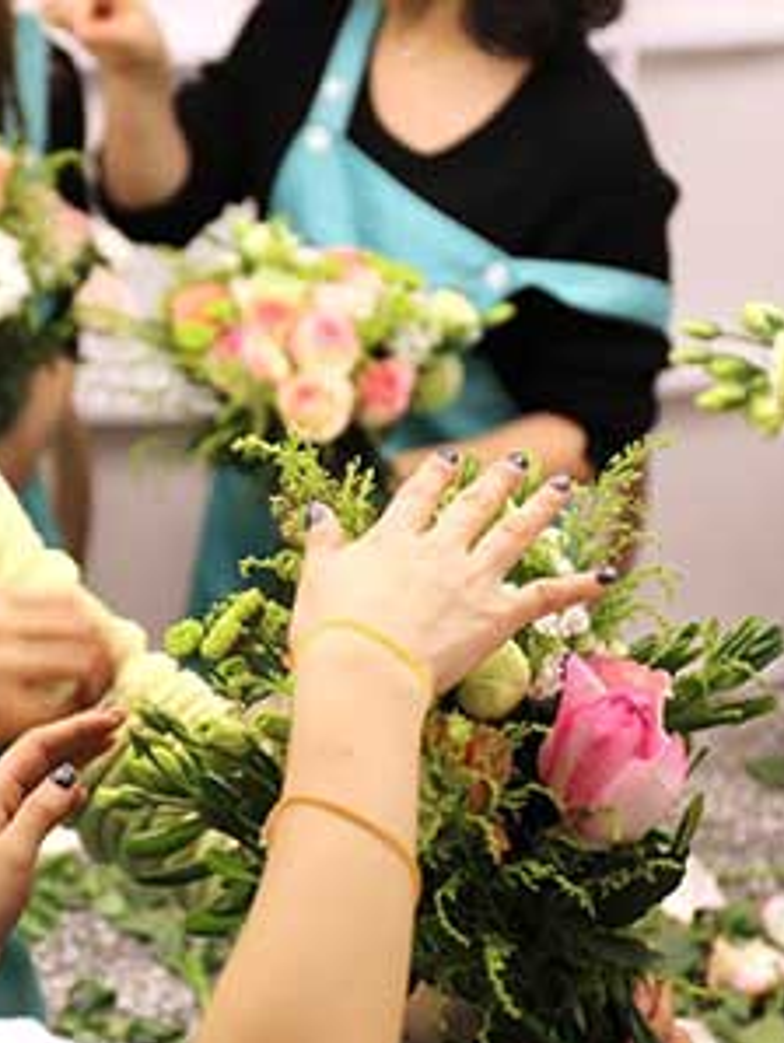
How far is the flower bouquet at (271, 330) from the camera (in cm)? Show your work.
Edges: (91, 284), (436, 411)
True size ≈ 32.8 cm
Size in pixels = √((436 - 91)² + (411 - 284)²) = 368 px
Focal length ≈ 2950 px
Distance = focal length × true size / size in pixels = 2950 × 32.8 / 368 = 262.9 cm
